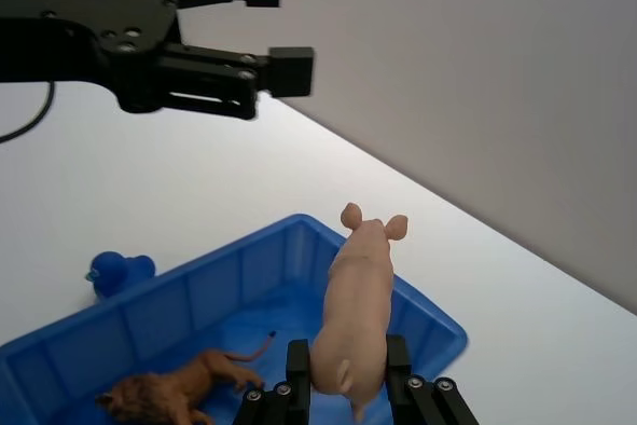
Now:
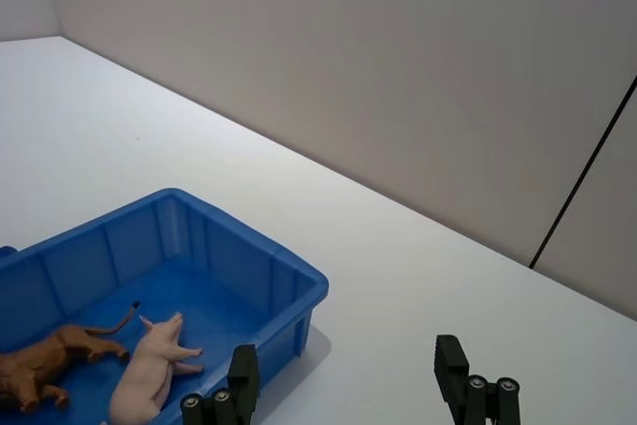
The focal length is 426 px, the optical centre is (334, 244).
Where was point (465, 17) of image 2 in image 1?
[628, 53]
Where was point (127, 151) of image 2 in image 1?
[243, 161]
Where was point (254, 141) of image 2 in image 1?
[363, 159]
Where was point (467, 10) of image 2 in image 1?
[633, 45]
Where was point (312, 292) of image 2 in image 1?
[452, 347]
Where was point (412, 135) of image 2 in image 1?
[540, 171]
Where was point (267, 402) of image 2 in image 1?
out of view
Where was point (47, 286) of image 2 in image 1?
[186, 304]
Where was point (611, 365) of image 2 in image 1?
out of view
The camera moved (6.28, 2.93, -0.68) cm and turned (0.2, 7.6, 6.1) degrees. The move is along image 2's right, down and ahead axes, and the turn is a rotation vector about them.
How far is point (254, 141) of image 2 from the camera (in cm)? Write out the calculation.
Match in image 1: (363, 159)
Lens distortion: small
Without the rotation = (363, 159) rotated by (-0.2, -7.6, -6.1) degrees = (297, 161)
Parallax in x = 297 − 254 = 43 px
Pixels from centre = 297 − 334 = -37 px
Depth = (focal length × move right − pixels from centre × move ahead) / parallax = (426 × 6.28 − (-37) × (-0.68)) / 43 = (2675.28 − 25.16) / 43 = 2650.12 / 43 = 61.6 cm
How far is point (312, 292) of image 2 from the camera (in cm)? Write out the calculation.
Match in image 1: (452, 347)
Lens distortion: small
Without the rotation = (452, 347) rotated by (-0.2, -7.6, -6.1) degrees = (403, 336)
Parallax in x = 403 − 312 = 91 px
Pixels from centre = 403 − 334 = 69 px
Depth = (focal length × move right − pixels from centre × move ahead) / parallax = (426 × 6.28 − 69 × (-0.68)) / 91 = (2675.28 − (-46.92)) / 91 = 2722.2 / 91 = 29.9 cm
